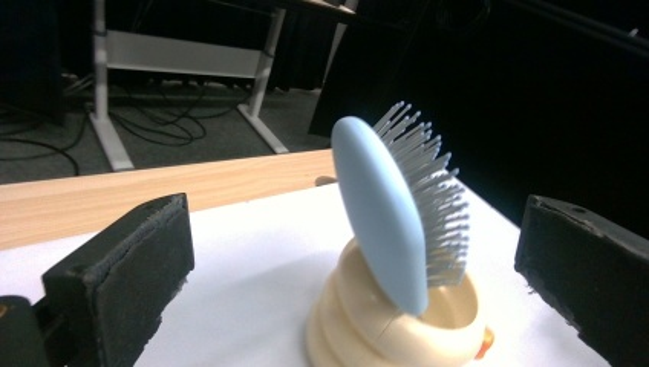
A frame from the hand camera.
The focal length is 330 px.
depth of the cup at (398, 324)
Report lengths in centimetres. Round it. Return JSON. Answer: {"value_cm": 18}
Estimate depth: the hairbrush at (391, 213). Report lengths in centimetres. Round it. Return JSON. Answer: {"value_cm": 13}
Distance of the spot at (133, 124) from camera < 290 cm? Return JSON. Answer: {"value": true}
